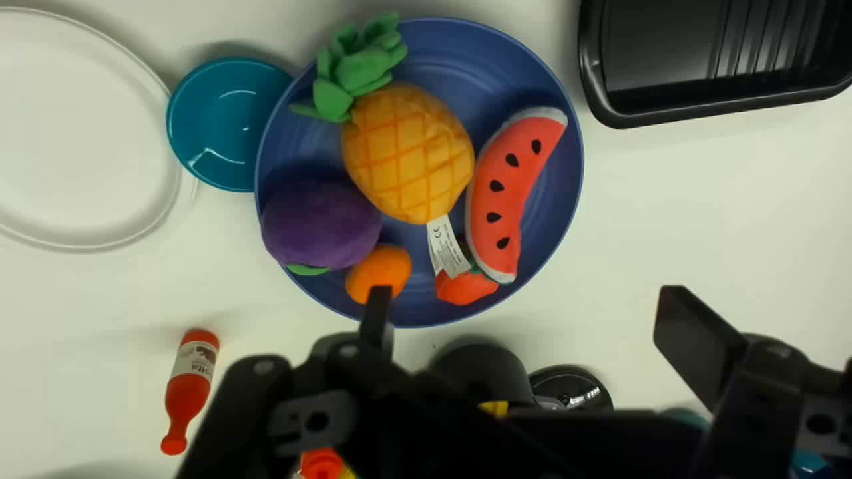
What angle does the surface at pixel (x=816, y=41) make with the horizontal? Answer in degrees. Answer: 15
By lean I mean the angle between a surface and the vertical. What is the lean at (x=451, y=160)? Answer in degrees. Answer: 60
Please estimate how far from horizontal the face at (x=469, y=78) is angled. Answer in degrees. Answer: 7
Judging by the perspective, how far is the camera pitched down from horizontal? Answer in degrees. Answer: 59
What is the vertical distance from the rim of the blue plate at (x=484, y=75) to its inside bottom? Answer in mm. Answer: 25
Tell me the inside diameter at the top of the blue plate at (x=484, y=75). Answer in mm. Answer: 241
